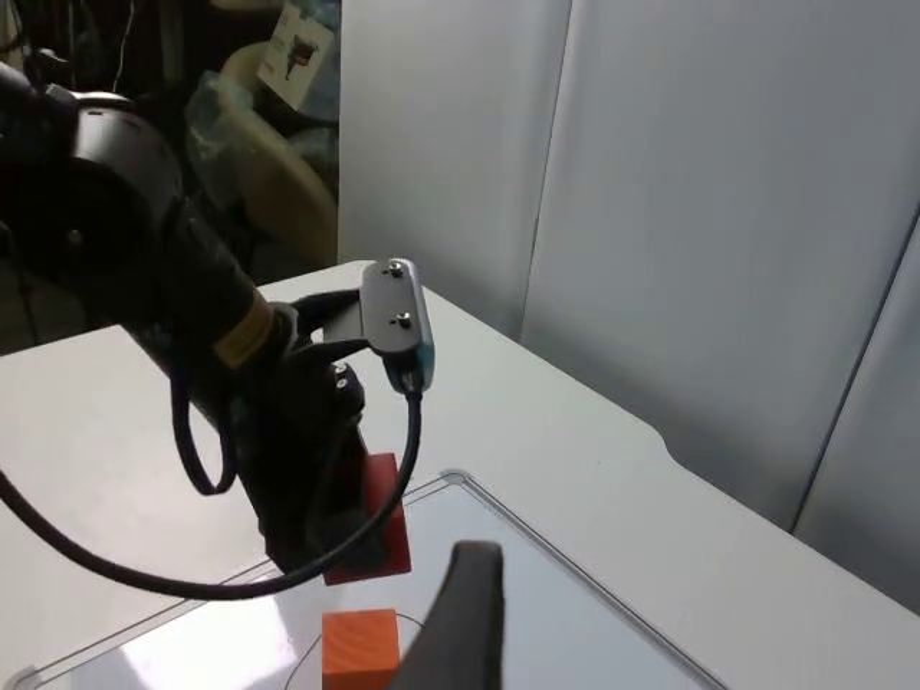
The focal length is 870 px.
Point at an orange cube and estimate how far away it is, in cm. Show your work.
Position in the image: (360, 638)
Endpoints: (322, 649), (398, 649)
Size in pixels = 398 − 322 = 76 px
Actual size ≈ 3.8 cm
Distance = focal length × actual size ÷ size in pixels = 870 × 3.8 ÷ 76 = 43.5 cm
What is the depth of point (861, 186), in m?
0.718
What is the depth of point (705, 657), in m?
0.658
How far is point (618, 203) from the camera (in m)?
0.912
